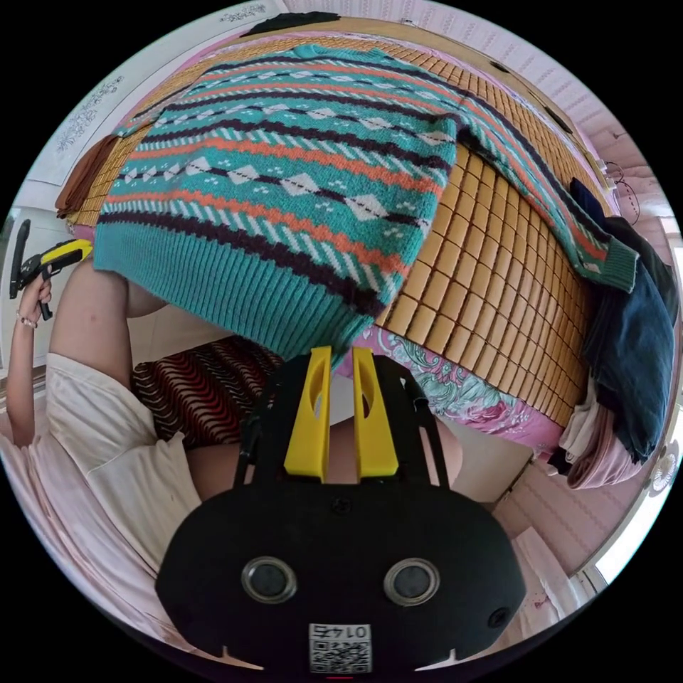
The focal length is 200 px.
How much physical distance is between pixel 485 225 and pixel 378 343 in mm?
202

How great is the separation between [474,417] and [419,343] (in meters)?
0.149

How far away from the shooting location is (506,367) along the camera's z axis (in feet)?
0.673

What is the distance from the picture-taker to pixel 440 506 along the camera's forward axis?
0.042 metres

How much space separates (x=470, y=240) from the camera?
185 millimetres

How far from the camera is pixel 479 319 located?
0.197 m

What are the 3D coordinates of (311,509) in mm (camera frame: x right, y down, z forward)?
(-9, 43, 43)

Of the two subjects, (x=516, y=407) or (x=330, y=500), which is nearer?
(x=330, y=500)

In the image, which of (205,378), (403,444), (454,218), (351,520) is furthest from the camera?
(205,378)

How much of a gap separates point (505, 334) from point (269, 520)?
278mm

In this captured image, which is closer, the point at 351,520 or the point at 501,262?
the point at 351,520

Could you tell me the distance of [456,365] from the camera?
20.8cm

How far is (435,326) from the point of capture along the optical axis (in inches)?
7.82

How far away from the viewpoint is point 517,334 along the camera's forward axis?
20.1 centimetres

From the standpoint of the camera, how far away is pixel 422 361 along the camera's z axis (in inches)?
8.21

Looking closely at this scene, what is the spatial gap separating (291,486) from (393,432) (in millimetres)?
41

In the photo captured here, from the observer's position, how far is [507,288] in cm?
19.2

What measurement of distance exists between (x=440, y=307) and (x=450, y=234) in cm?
8.7

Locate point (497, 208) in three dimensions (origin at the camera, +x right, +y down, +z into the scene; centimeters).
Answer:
(20.3, -18.5, 17.8)

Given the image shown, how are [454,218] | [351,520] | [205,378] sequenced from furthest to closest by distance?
[205,378], [454,218], [351,520]

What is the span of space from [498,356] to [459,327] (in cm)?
7.1

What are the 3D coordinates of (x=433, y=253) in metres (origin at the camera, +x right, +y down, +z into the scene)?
(0.096, -0.101, 0.188)
